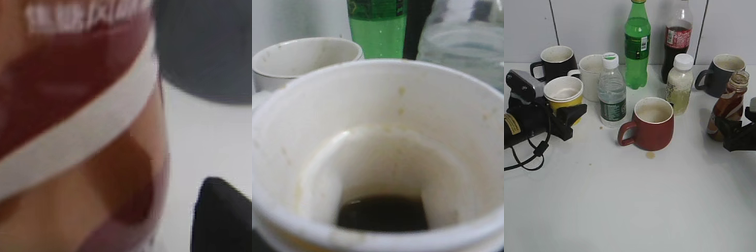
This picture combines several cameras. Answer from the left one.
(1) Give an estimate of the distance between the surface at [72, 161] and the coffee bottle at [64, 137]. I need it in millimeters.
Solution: 6 millimeters
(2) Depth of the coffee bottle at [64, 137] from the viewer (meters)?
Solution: 0.093 meters
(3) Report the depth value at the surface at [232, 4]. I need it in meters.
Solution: 0.212 meters
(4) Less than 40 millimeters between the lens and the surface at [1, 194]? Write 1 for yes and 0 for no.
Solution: 0
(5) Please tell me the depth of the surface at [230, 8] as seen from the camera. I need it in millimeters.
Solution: 213 millimeters
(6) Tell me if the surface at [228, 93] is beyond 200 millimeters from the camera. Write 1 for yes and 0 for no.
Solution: 1
